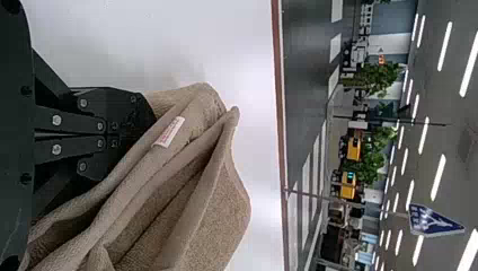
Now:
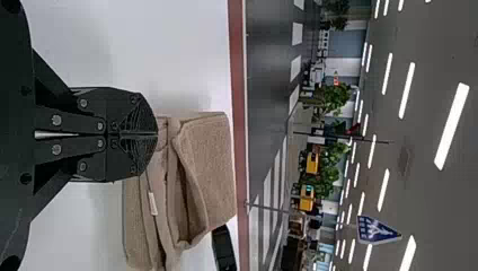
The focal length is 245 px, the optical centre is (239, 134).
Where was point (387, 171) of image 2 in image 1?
[443, 156]
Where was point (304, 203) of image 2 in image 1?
[346, 191]
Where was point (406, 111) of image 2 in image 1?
[469, 87]
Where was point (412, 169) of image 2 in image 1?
[476, 155]
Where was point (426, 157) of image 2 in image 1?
out of view
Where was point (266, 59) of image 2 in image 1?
[303, 38]
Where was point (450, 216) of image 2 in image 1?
out of view
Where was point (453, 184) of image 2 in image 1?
out of view
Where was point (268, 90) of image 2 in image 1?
[306, 72]
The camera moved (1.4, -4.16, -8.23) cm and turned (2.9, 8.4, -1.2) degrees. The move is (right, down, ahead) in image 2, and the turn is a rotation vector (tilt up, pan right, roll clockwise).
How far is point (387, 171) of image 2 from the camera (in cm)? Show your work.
Match in image 1: (443, 156)
Lens distortion: small
Without the rotation = (443, 156) rotated by (-2.9, -8.4, 1.2) degrees = (389, 169)
Parallax in x = 389 - 387 = 2 px, too small to triangulate
Estimated depth ≈ 655.7 cm
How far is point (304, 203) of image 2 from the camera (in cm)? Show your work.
Match in image 1: (346, 191)
Lens distortion: small
Without the rotation = (346, 191) rotated by (-2.9, -8.4, 1.2) degrees = (305, 203)
Parallax in x = 305 - 304 = 1 px, too small to triangulate
Estimated depth ≈ 786.5 cm
